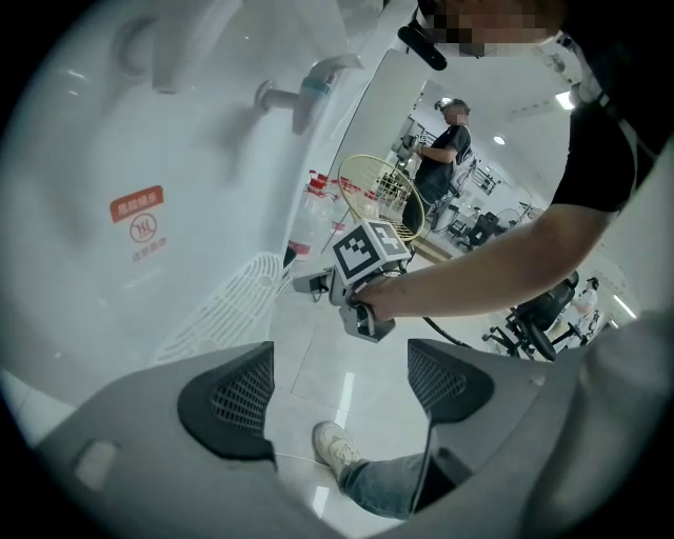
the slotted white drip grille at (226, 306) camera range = 15 centimeters
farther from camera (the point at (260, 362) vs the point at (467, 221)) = the point at (467, 221)
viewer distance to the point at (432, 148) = 100 centimeters
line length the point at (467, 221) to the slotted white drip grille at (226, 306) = 473 centimeters
